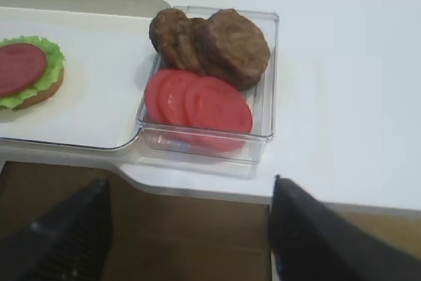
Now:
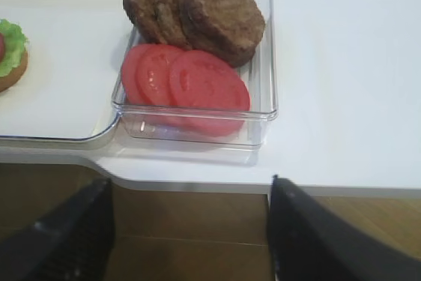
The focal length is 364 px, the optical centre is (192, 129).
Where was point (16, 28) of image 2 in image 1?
[54, 47]
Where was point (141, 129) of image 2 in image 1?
[159, 141]
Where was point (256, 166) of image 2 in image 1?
[254, 179]
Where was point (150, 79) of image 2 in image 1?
[169, 101]
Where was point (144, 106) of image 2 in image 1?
[163, 124]
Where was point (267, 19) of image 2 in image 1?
[272, 49]
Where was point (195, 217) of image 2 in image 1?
[199, 220]
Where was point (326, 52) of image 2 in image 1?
[324, 81]
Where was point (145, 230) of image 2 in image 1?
[152, 229]
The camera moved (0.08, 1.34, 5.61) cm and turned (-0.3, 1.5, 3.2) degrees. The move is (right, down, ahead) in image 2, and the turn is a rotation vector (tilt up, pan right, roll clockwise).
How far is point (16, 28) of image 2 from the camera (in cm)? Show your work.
In image 1: (54, 47)
Lens distortion: small
Corrected for the turn = (54, 47) rotated by (0.3, -1.5, -3.2) degrees = (38, 52)
Shift in y = 52 - 28 = 24 px
Pixels from centre = 52 - 129 = -77 px
Depth = (focal length · move down - pixels from centre · move ahead) / shift = (364 · 1.34 - (-77) · 5.61) / 24 = (487.76 - (-431.97)) / 24 = 919.73 / 24 = 38.3 cm
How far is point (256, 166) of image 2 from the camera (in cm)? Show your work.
In image 1: (254, 179)
Lens distortion: small
Corrected for the turn = (254, 179) rotated by (0.3, -1.5, -3.2) degrees = (247, 174)
Shift in x = 247 - 256 = -9 px, too small to triangulate
Depth ≈ 31.0 cm
